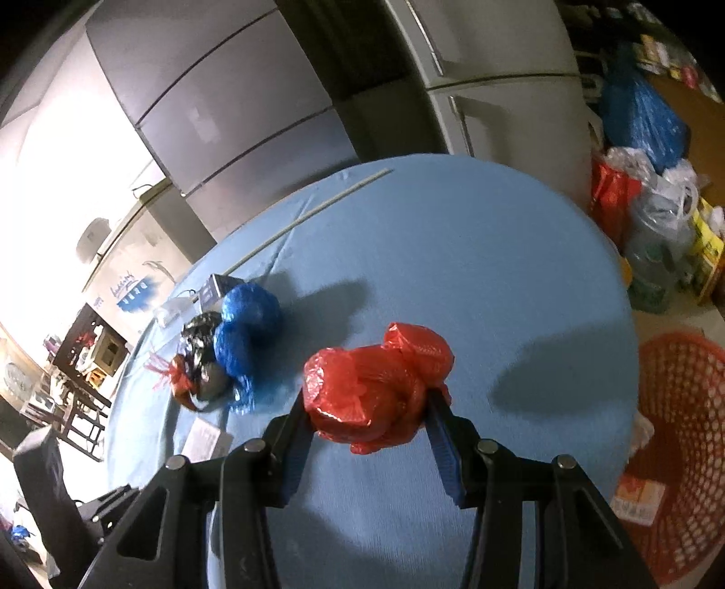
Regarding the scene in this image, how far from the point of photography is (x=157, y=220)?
79.9 centimetres

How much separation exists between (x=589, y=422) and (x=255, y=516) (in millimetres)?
171

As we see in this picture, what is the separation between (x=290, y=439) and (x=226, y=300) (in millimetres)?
227

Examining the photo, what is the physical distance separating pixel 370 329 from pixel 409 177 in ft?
1.07

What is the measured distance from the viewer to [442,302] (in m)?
0.23

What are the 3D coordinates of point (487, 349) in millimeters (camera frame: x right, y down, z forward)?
(84, 22, 181)

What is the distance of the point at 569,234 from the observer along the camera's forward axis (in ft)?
0.69

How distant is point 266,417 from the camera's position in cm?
21.8

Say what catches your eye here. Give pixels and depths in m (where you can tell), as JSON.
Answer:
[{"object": "crumpled red bag", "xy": [376, 385], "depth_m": 0.098}, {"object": "red mesh basket", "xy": [680, 431]}]

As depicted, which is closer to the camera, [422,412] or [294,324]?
[422,412]

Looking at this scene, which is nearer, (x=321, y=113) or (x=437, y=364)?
(x=437, y=364)

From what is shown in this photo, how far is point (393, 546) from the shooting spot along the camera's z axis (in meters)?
0.12

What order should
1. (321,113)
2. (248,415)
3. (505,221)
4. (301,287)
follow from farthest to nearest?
(321,113) > (301,287) > (505,221) > (248,415)

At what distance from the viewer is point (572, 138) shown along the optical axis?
0.54 m

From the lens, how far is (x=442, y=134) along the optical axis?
62.3cm

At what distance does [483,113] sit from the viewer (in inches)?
21.21

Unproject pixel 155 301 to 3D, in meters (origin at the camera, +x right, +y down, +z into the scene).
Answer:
(-1.046, -0.084, 1.097)

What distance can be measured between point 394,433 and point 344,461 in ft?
0.29
